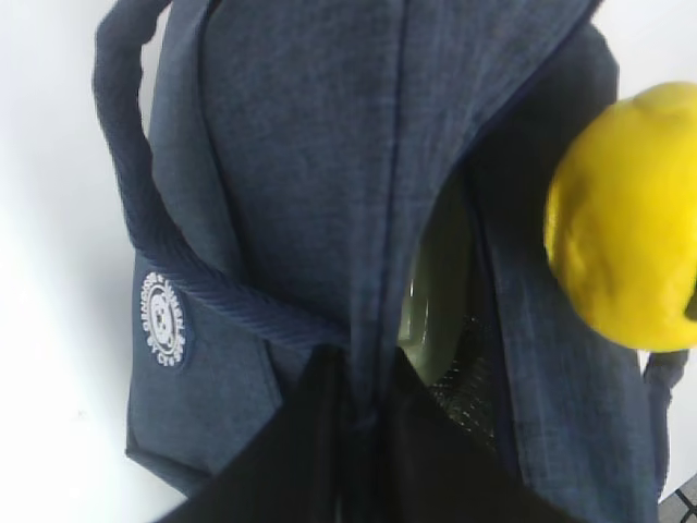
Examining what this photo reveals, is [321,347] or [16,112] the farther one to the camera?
[16,112]

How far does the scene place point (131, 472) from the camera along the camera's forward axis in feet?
0.753

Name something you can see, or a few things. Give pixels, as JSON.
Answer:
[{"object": "lunch box", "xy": [436, 294]}, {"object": "white round logo", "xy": [163, 318]}]

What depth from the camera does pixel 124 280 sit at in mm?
222

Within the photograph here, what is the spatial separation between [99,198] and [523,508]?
8.05 inches

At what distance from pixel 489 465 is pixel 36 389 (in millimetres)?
200

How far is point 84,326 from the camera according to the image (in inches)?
8.56

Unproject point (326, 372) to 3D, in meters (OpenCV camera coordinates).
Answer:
(-0.004, 0.025, 0.103)

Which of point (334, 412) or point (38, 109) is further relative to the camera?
point (38, 109)

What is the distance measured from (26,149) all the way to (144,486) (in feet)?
0.484

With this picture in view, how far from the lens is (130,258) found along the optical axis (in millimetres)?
224

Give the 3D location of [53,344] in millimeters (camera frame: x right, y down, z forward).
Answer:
(-117, 40, 214)

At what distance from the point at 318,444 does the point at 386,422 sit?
0.015 metres

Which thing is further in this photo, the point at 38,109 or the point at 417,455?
the point at 38,109

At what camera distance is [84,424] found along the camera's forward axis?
219 mm

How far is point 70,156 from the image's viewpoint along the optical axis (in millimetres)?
216

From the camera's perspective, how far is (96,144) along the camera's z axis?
0.720 ft

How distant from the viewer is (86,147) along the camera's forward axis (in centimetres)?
21.8
